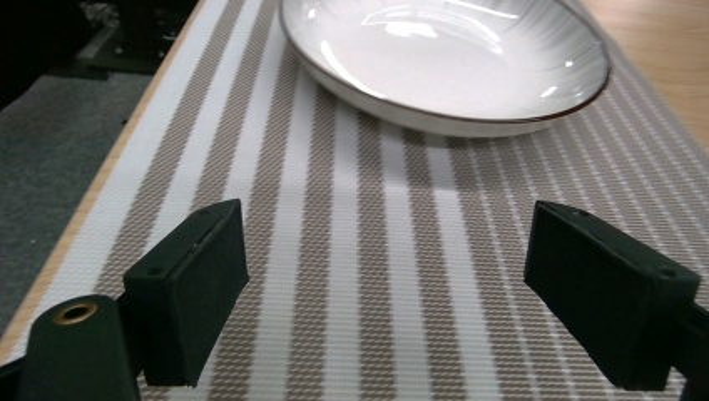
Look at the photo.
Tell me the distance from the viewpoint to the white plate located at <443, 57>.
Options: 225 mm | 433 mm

225 mm

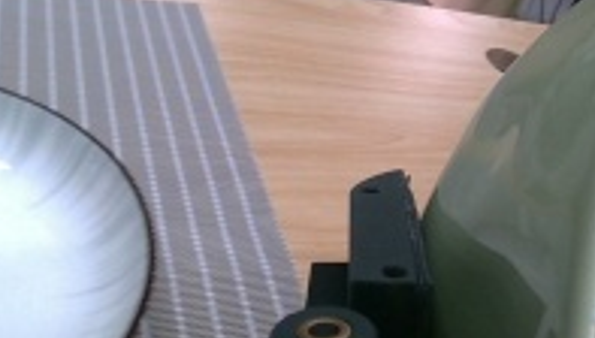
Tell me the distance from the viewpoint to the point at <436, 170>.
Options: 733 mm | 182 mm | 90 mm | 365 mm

365 mm

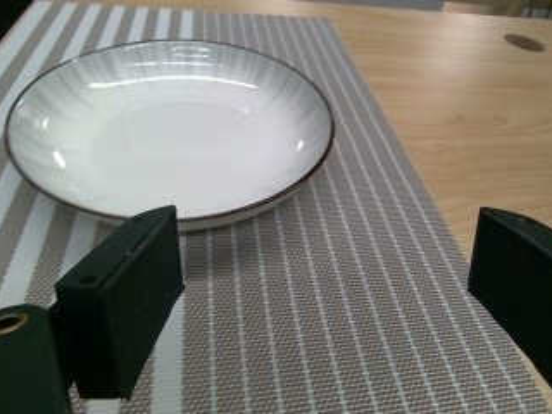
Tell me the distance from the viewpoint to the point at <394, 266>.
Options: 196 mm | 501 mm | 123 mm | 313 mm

196 mm

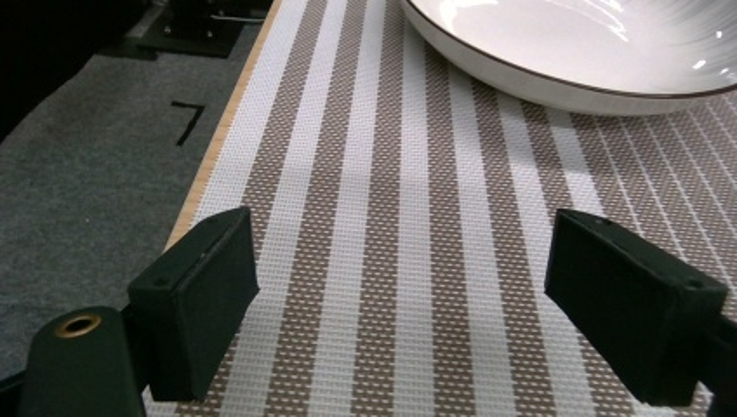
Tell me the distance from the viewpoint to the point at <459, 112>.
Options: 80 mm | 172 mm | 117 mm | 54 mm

172 mm

